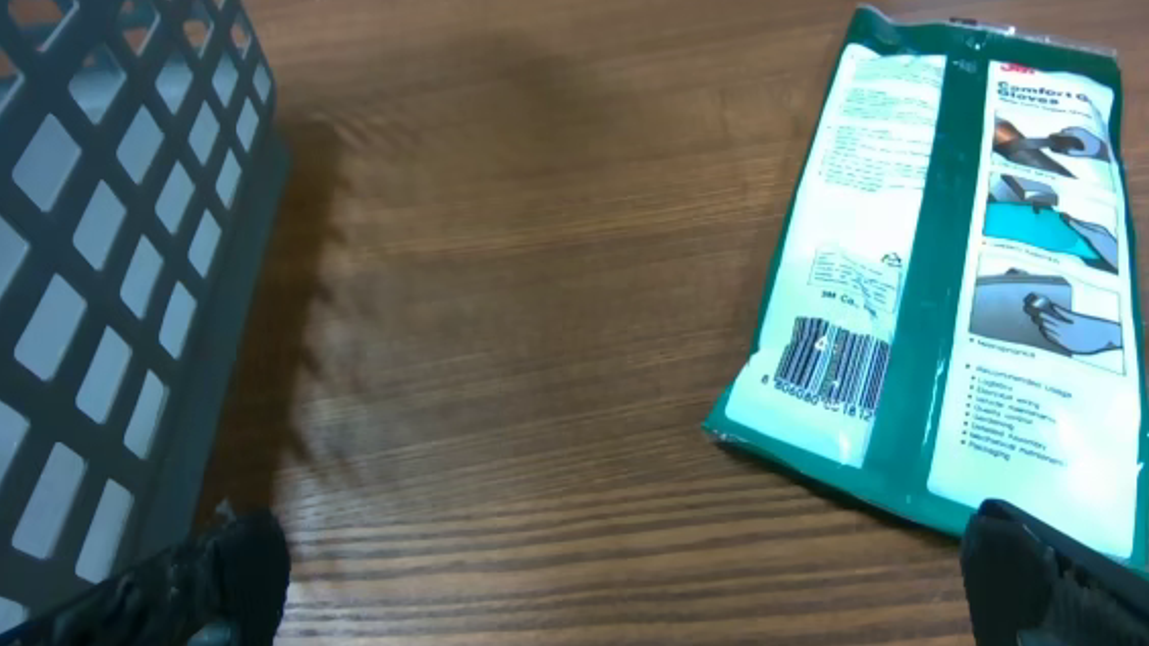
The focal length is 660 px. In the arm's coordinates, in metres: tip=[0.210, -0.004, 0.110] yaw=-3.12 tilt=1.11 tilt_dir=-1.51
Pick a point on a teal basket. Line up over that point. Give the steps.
Teal basket: pixel (131, 159)
Going straight down, the gripper lands: below the image
Error right in the image ≈ -0.159 m
Error up in the image ≈ 0.130 m
Image right, in the arm's axes = (cos(yaw), sin(yaw)) = (cos(-3.12), sin(-3.12)) = (-1.000, -0.022)
Image up, in the arm's axes = (-sin(yaw), cos(yaw)) = (0.022, -1.000)
Move = error right × image right + error up × image up = -0.159 × (-1.000, -0.022) + 0.130 × (0.022, -1.000) = (0.162, -0.127) m
Goal = tip + move = (0.210, -0.004) + (0.162, -0.127) = (0.372, -0.131) m
Distance to move = √(0.162² + (-0.127)²) = 0.206 m
Lined up before the move (within 0.02 m)? 0.206 ≥ 0.02, so no
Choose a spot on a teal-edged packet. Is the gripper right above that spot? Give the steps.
Teal-edged packet: pixel (938, 388)
Going straight down, the gripper lands: below the image
Error right in the image ≈ 0.099 m
Error up in the image ≈ 0.085 m
Image right, in the arm's axes = (cos(yaw), sin(yaw)) = (cos(-3.12), sin(-3.12)) = (-1.000, -0.022)
Image up, in the arm's axes = (-sin(yaw), cos(yaw)) = (0.022, -1.000)
Move = error right × image right + error up × image up = 0.099 × (-1.000, -0.022) + 0.085 × (0.022, -1.000) = (-0.097, -0.087) m
Goal = tip + move = (0.210, -0.004) + (-0.097, -0.087) = (0.113, -0.091) m
Distance to move = √((-0.097)² + (-0.087)²) = 0.130 m
Lined up (within 0.02 m)? 0.130 ≥ 0.02, so no
